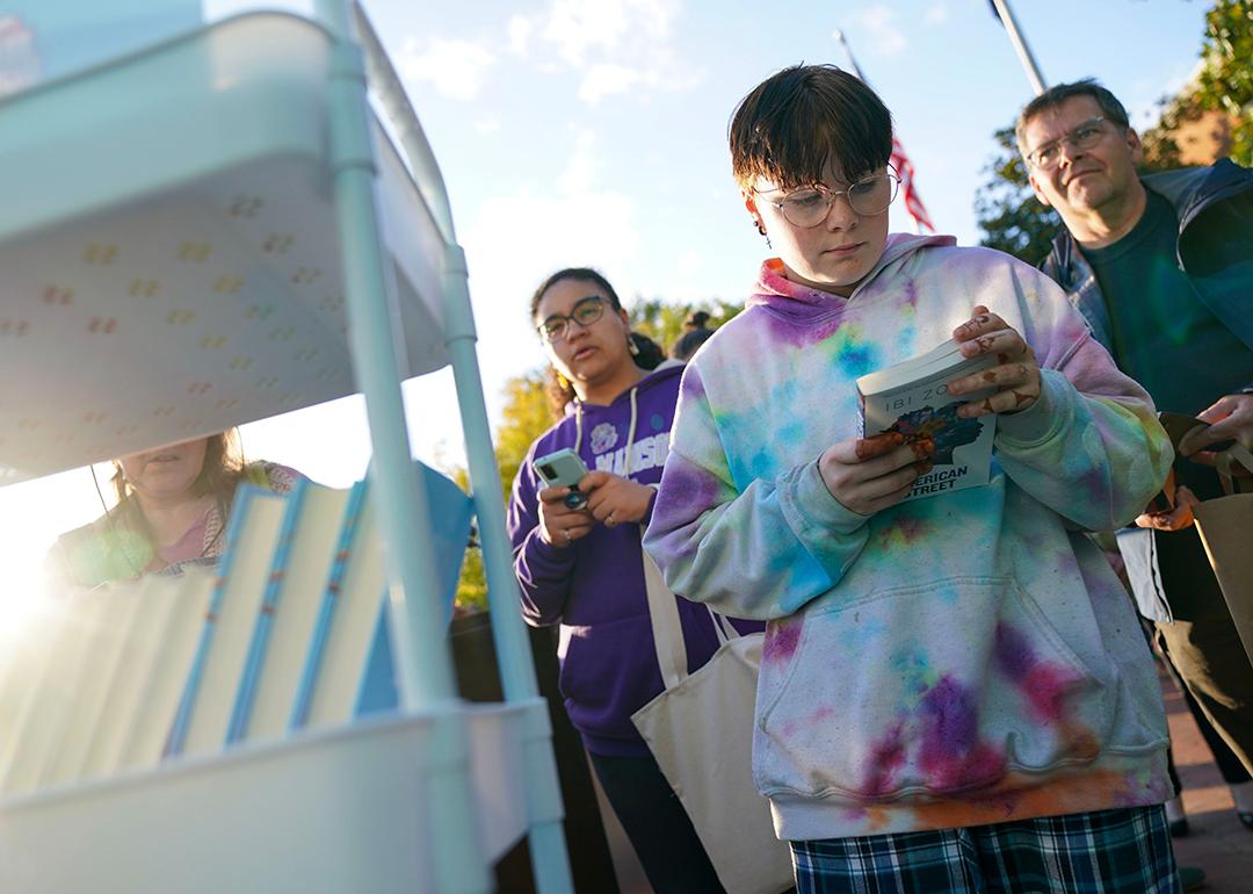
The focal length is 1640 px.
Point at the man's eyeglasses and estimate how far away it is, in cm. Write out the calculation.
Pixel: (823, 199)
Endpoints: (766, 203), (898, 185)
Size in pixels = √((898 - 766)² + (203 - 185)²) = 133 px
Real size ≈ 13.7 cm
Distance from the camera = focal length × real size / size in pixels = 1640 × 13.7 / 133 = 168.9 cm
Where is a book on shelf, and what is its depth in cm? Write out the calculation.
Pixel: (229, 622)
Endpoints: (193, 752), (266, 491)
Size in pixels = √((266 - 193)² + (752 - 491)²) = 271 px
Real size ≈ 20.3 cm
Distance from the camera = focal length × real size / size in pixels = 1640 × 20.3 / 271 = 122.8 cm
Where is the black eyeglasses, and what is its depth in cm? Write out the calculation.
Pixel: (1074, 138)
Endpoints: (1031, 163), (1105, 121)
Size in pixels = √((1105 - 1031)² + (163 - 121)²) = 85 px
Real size ≈ 12.4 cm
Distance from the camera = focal length × real size / size in pixels = 1640 × 12.4 / 85 = 239.2 cm
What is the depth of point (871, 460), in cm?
153.2
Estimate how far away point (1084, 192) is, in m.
2.379
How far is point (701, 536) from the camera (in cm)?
167.0
